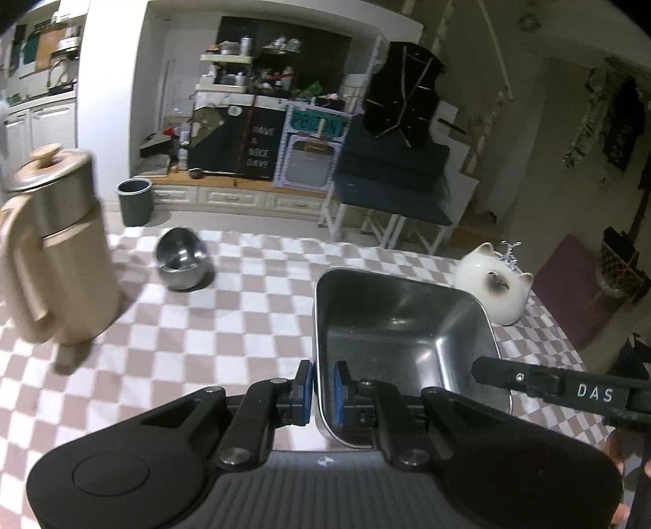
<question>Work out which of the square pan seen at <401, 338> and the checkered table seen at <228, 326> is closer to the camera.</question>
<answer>the square pan</answer>
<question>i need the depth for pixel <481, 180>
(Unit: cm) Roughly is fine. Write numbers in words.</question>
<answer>two hundred thirty-three centimetres</answer>
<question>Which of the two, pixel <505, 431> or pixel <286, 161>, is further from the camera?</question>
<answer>pixel <286, 161></answer>
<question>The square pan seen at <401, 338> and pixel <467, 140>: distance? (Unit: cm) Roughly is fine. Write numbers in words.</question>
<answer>two hundred twenty-seven centimetres</answer>
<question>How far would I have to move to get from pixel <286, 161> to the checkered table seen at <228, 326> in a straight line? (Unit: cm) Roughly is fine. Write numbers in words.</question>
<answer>one hundred seventy centimetres</answer>
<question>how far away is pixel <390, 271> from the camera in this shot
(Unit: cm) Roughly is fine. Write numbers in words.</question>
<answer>fifty-eight centimetres</answer>
